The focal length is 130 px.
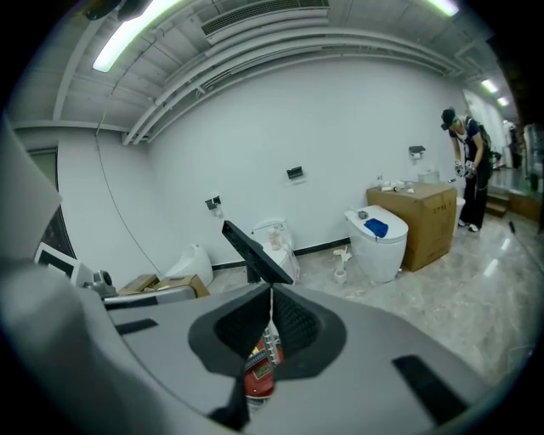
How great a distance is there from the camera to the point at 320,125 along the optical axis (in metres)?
1.201

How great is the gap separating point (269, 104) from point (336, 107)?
0.766 metres

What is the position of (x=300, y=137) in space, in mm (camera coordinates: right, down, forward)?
(290, -914, 1270)

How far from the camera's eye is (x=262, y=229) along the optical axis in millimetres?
1327

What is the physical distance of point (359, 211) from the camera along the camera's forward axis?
3.514 feet

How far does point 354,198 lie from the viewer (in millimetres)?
1371

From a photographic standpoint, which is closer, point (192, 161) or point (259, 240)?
point (259, 240)

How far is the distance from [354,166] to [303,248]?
1192 mm

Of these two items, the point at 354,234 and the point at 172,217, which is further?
the point at 172,217

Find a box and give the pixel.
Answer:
(421, 212)

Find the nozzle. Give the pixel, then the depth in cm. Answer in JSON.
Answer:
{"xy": [254, 251], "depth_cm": 30.3}

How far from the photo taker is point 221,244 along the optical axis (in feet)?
5.843

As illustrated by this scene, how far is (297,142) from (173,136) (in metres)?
1.791

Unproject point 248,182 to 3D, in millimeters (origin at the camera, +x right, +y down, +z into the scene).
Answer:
(-309, -444, 1488)

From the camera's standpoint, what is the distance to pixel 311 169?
1358 mm

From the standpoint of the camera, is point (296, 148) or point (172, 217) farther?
point (172, 217)

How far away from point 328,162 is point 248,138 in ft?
3.148

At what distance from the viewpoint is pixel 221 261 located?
6.143 feet

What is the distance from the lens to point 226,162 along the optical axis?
1.451 metres
